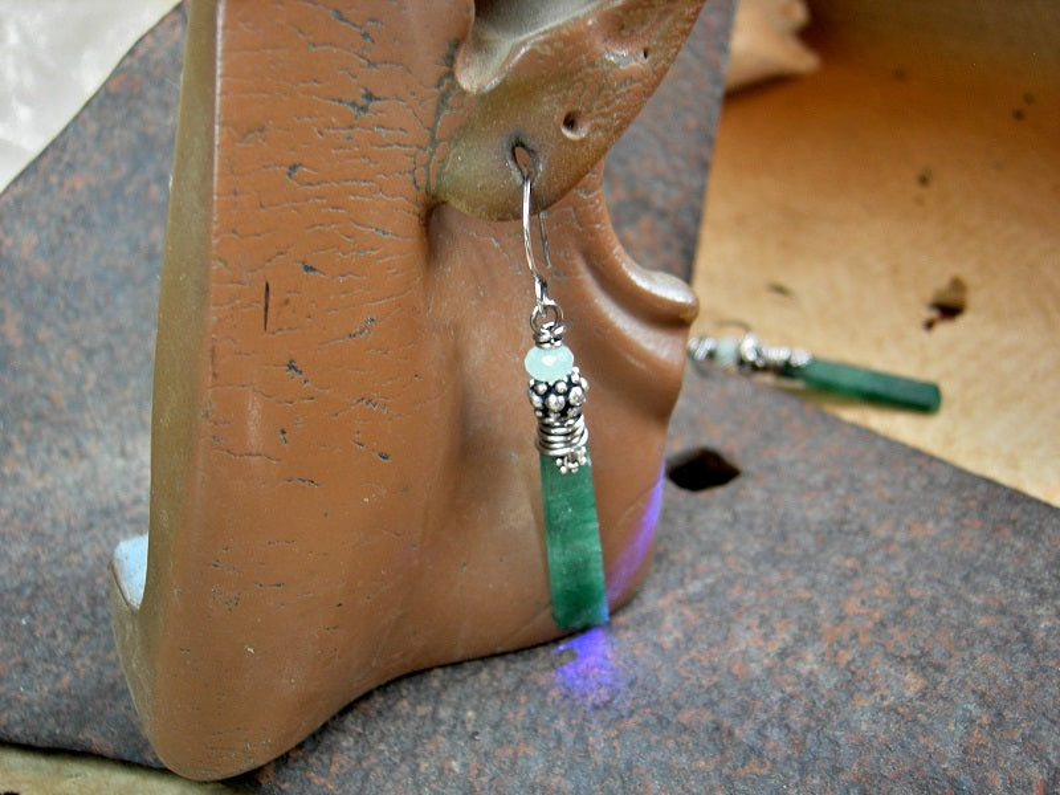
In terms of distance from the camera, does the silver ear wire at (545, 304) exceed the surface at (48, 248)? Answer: No
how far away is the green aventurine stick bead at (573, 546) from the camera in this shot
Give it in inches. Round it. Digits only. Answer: 9
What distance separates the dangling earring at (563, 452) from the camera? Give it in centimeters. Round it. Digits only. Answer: 21
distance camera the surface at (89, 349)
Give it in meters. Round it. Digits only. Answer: 0.28
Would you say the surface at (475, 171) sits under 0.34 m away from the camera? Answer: Yes
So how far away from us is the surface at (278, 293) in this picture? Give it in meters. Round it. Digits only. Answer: 0.19
